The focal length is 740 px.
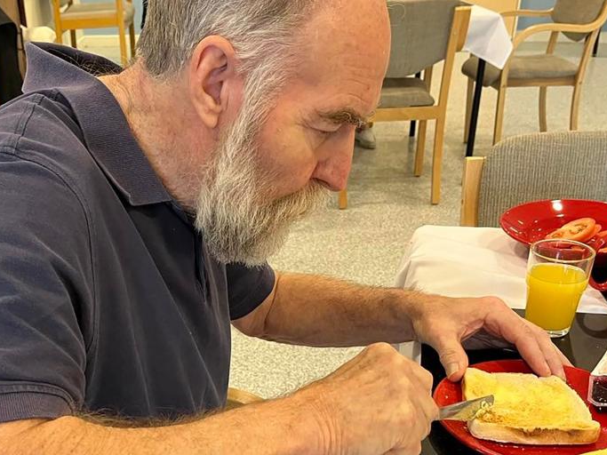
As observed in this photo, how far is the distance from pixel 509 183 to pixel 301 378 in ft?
2.97

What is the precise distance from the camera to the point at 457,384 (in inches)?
36.1

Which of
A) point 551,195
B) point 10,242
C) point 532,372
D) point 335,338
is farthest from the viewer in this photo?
point 551,195

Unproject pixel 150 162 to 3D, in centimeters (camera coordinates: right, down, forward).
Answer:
(-19, -8, 90)

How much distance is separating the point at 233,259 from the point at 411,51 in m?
2.33

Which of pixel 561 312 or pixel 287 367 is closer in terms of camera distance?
pixel 561 312

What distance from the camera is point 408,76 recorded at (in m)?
3.42

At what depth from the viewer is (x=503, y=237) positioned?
4.34 ft

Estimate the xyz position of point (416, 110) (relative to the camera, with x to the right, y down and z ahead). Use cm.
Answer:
(49, -51, 323)

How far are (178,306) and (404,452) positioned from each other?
13.3 inches

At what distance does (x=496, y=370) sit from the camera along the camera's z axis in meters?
0.96

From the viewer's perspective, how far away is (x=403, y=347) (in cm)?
124

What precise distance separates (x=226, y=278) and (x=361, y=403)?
0.42 meters

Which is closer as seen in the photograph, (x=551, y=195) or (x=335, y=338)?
(x=335, y=338)

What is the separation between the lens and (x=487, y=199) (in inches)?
61.3

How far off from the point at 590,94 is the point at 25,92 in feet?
15.7

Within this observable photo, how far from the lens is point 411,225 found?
3.09 m

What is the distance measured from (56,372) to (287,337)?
0.66 meters

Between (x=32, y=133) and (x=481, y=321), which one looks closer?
(x=32, y=133)

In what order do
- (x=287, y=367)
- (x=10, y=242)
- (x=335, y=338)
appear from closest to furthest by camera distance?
1. (x=10, y=242)
2. (x=335, y=338)
3. (x=287, y=367)

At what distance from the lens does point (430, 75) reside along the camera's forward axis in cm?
366

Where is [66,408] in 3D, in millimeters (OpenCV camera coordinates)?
(-207, 158, 647)

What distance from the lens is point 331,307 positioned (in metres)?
1.23
